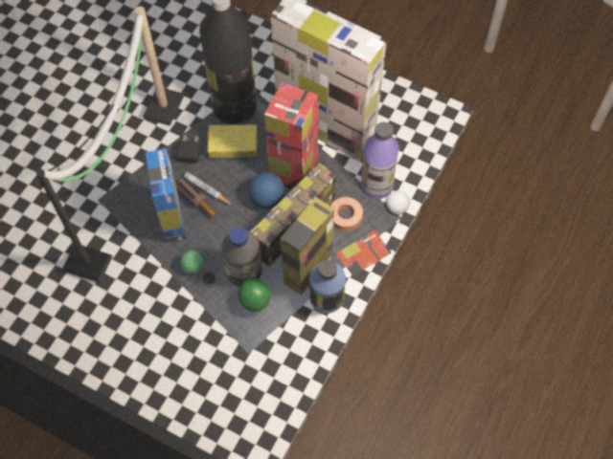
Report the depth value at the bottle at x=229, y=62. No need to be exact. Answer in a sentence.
The z-distance from the camera to the bottle at x=229, y=62 is 5 feet.
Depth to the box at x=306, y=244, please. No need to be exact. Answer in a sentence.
The box at x=306, y=244 is at a depth of 5 feet.
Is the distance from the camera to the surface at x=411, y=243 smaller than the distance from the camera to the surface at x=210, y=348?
no
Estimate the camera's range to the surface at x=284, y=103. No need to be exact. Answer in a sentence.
From the lens, the surface at x=284, y=103 is about 5 feet away.
